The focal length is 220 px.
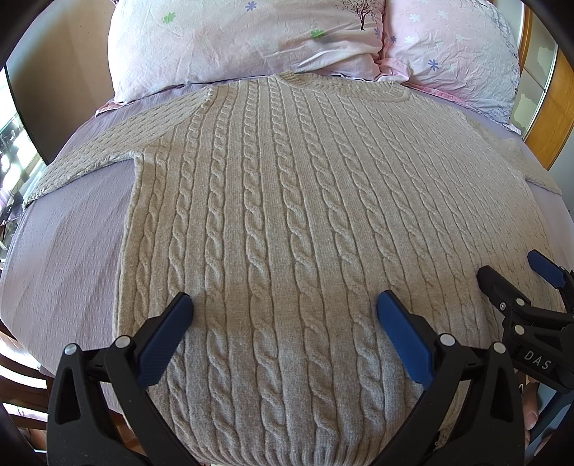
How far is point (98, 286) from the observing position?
115mm

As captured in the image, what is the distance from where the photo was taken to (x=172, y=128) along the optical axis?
20.4cm

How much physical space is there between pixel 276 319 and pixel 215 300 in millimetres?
35

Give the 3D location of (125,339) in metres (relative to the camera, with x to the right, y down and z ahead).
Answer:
(-0.062, 0.040, 0.063)

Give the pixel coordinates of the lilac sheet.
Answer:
(64, 244)

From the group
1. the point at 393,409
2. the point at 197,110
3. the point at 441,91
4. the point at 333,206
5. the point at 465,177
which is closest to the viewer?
the point at 393,409

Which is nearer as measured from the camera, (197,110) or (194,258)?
(194,258)

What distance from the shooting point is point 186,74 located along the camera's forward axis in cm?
26.1

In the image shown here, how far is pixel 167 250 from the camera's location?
0.419ft

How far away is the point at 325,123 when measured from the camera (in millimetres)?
208

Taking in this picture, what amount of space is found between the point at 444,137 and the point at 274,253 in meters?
0.271

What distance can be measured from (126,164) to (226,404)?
23.6cm

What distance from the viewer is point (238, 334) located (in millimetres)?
105

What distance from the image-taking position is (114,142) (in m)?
0.209

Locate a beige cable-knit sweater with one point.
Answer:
(287,214)

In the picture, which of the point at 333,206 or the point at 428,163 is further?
the point at 428,163

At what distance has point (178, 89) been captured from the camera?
28.2cm

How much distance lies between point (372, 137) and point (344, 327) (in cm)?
18.4

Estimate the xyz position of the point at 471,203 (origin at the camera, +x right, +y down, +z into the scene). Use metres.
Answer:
(0.180, -0.032, 0.154)
